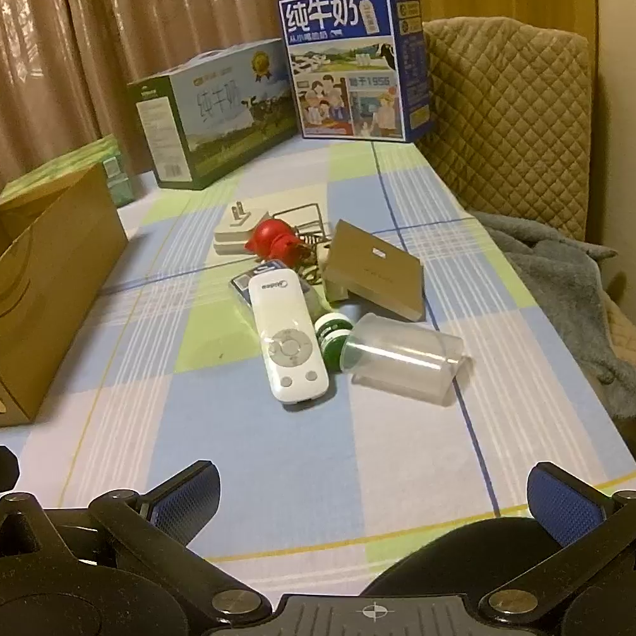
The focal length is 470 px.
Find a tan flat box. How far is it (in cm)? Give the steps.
Location: (376, 279)
Endpoints: (330, 248), (422, 292)
Size in the image = sqrt((422 - 330)^2 + (292 - 248)^2) = 102 px
Real size ≈ 8.7 cm
Distance from the camera = focal length * real size / size in the image = 470 * 8.7 / 102 = 40.1 cm
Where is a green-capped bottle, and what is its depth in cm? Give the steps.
Location: (335, 340)
Endpoints: (323, 358), (337, 313)
Size in the image = sqrt((337 - 323)^2 + (358 - 313)^2) = 47 px
Real size ≈ 3.6 cm
Distance from the camera = focal length * real size / size in the image = 470 * 3.6 / 47 = 36.0 cm
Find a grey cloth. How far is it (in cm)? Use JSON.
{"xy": [571, 288], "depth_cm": 78.4}
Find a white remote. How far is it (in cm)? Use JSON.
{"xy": [288, 340], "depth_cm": 34.4}
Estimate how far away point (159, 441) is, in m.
0.320
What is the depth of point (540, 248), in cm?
85.9
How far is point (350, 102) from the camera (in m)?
0.720
